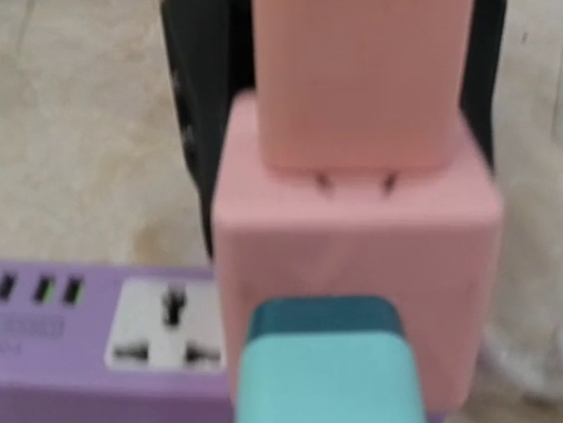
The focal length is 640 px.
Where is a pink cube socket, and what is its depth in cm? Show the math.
Pixel: (363, 16)
Opposite edges: (256, 53), (465, 53)
Size in the image = 465 − 256 = 209 px
Physical size ≈ 4.0 cm
Depth = focal length × physical size / size in the image = 640 × 4.0 / 209 = 12.2 cm
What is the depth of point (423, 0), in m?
0.113
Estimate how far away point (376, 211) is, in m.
0.122
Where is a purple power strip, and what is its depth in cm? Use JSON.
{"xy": [20, 377], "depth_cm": 15.7}
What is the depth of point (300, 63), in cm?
11.8
